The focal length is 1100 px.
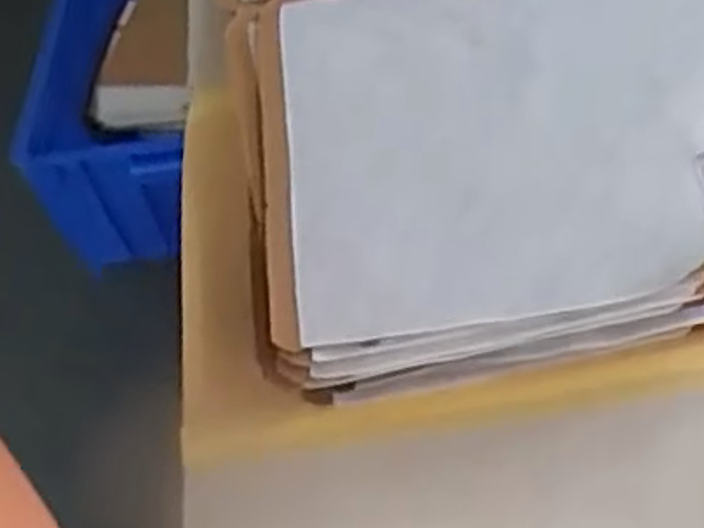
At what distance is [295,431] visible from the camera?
0.354 m

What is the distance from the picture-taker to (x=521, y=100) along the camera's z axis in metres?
0.393

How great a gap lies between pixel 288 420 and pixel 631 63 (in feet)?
0.576

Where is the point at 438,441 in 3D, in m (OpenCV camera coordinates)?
(0.027, 0.056, 0.343)

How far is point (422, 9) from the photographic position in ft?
1.388

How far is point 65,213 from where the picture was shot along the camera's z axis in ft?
4.511

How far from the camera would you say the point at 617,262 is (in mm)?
327

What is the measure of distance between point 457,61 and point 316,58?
0.052 metres

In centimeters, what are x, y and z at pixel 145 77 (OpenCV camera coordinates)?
(-24.9, -22.9, 139.2)

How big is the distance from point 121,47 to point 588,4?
3.722 feet

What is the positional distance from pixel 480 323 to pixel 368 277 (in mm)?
44

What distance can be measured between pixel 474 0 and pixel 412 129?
0.230 feet

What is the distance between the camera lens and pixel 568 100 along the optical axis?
0.387 m

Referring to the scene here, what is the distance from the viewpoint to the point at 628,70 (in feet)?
1.276

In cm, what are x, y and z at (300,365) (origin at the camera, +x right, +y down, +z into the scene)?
(-1.5, 3.0, 32.8)

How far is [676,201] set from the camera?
1.117 ft

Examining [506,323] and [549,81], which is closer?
[506,323]

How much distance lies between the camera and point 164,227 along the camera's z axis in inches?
53.62

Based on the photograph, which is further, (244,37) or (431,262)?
(244,37)
